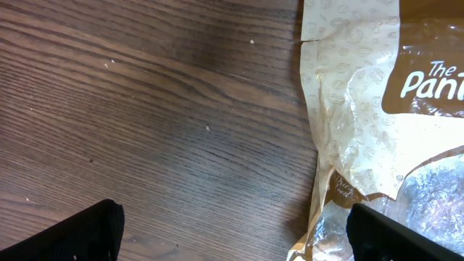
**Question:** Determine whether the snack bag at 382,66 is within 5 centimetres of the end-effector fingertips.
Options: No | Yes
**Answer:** No

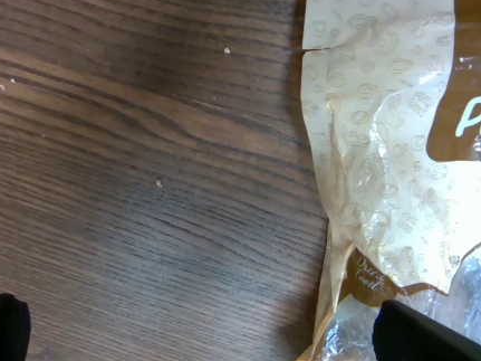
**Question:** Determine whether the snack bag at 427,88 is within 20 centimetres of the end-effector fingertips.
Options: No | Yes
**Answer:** Yes

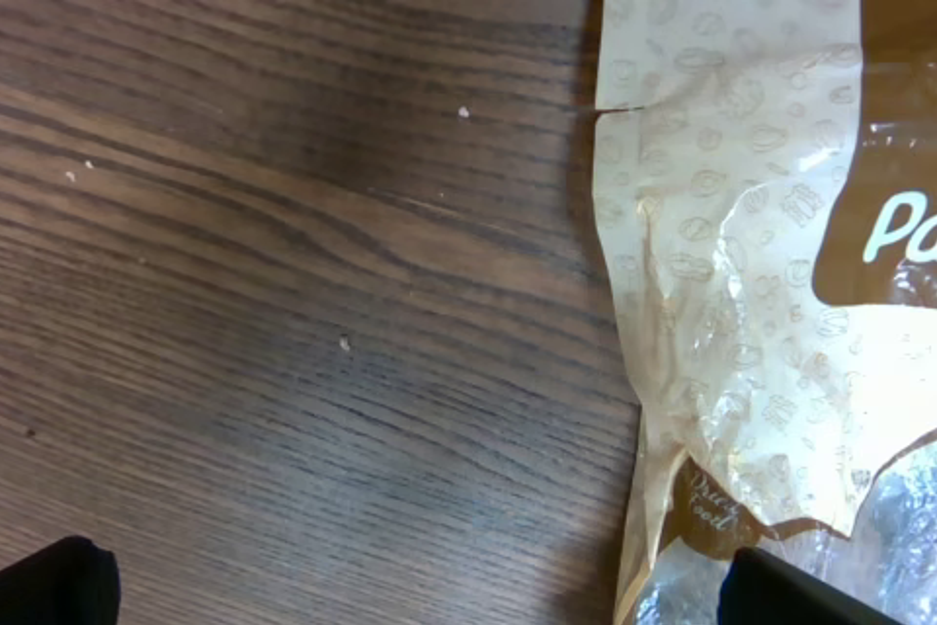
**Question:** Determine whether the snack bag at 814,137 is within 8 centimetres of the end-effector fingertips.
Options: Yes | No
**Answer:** No

